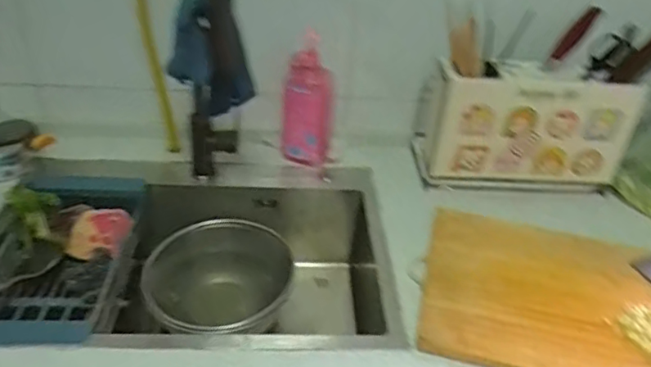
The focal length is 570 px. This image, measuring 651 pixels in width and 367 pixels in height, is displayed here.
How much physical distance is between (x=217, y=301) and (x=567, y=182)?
2.261 feet

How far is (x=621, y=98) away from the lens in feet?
3.22

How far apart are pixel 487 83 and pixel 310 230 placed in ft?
1.44

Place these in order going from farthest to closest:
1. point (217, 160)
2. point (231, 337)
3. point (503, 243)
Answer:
point (217, 160) > point (503, 243) > point (231, 337)

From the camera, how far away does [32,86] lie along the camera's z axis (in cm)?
107.3

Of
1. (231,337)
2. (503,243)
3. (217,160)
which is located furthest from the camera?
(217,160)

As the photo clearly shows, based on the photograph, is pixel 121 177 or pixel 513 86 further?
pixel 121 177

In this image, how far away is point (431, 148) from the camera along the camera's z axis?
3.436ft

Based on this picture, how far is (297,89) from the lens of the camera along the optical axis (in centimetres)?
110.1

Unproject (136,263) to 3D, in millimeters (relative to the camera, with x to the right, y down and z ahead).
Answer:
(-336, 142, 1020)

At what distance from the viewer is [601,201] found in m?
1.10

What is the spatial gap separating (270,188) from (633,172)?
0.69 m

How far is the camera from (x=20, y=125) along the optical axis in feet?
3.26

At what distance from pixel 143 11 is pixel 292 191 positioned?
18.32 inches

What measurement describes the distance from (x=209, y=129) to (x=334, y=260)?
384 mm

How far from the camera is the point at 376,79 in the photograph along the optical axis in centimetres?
113.7

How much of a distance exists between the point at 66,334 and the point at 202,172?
42.4cm

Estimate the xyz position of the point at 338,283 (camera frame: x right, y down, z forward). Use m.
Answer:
(0.026, 0.206, 1.177)

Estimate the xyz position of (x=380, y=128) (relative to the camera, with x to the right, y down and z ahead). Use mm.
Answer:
(115, -115, 1187)

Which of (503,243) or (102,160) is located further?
(102,160)

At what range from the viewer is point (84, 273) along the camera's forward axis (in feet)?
3.03

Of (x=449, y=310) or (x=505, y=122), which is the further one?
(x=505, y=122)

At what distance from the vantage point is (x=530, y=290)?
0.87 m
